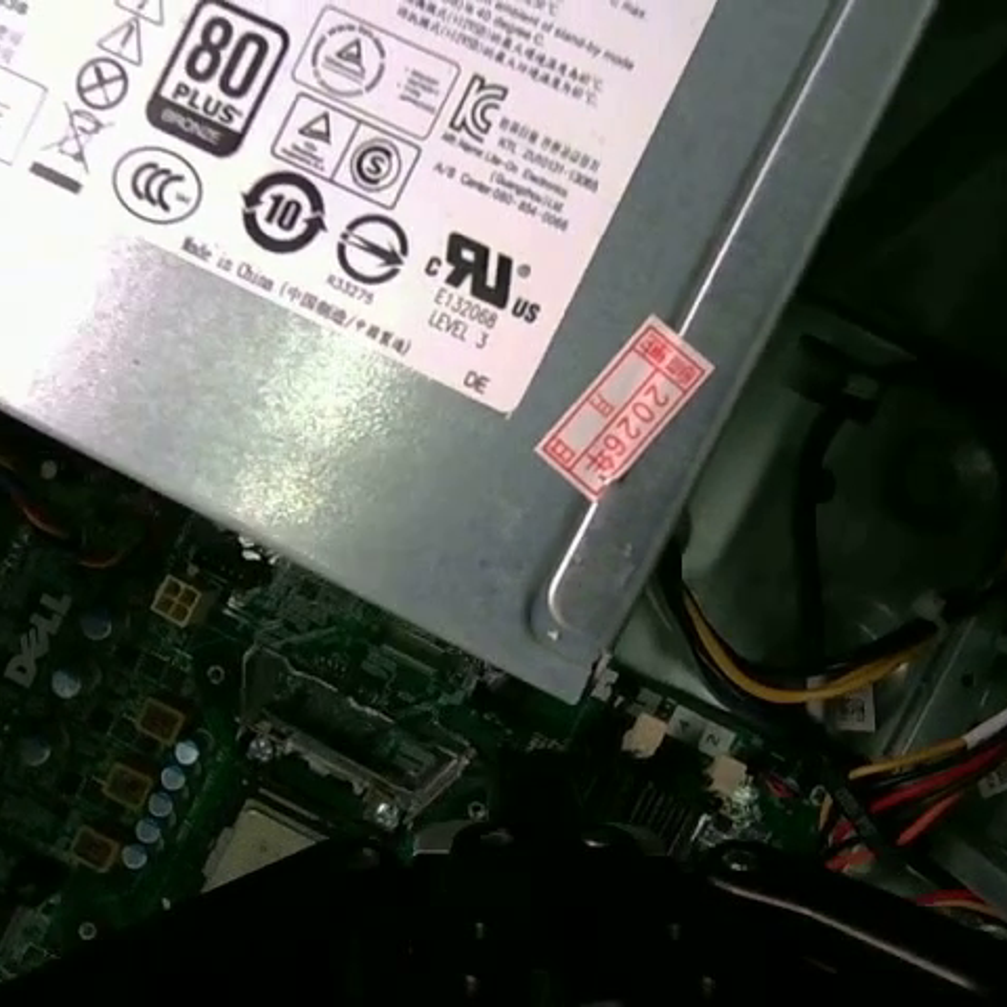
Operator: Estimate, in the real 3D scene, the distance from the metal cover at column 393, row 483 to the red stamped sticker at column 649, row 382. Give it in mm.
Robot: 23 millimetres or so.
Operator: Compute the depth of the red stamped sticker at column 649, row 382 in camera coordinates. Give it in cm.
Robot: Roughly 7 centimetres from the viewpoint.
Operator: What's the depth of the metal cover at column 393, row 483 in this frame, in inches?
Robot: I'd say 3 inches.
